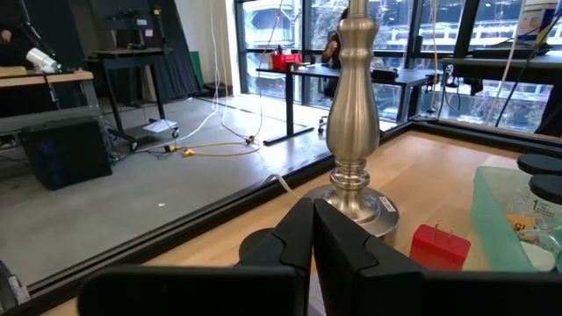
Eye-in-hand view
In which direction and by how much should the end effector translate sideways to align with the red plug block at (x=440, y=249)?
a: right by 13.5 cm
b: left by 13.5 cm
a
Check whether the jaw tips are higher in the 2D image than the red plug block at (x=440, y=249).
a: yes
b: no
a
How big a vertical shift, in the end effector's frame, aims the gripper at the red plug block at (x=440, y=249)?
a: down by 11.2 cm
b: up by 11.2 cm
a
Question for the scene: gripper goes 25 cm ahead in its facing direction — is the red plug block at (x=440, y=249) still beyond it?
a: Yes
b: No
b
